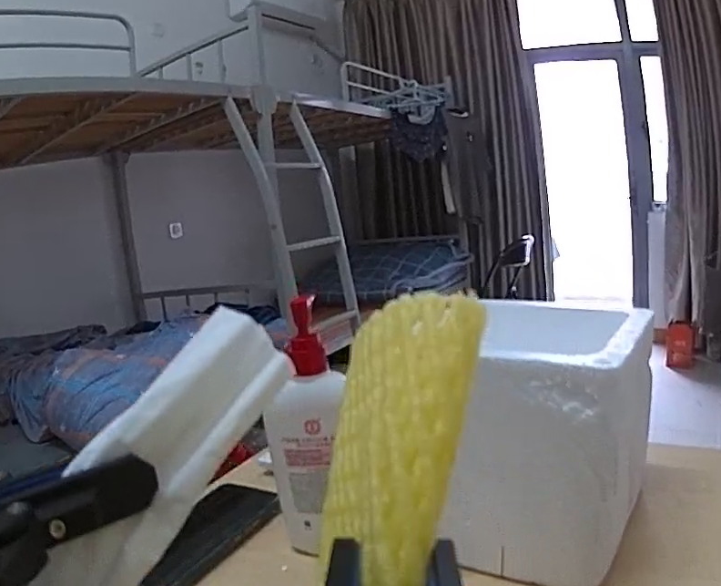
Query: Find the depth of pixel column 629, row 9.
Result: 320.1 centimeters
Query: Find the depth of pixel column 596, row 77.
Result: 344.0 centimeters
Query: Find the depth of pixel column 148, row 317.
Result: 270.0 centimeters
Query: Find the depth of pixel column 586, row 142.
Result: 355.8 centimeters
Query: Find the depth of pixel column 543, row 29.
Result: 354.7 centimeters
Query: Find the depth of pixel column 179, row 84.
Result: 170.5 centimeters
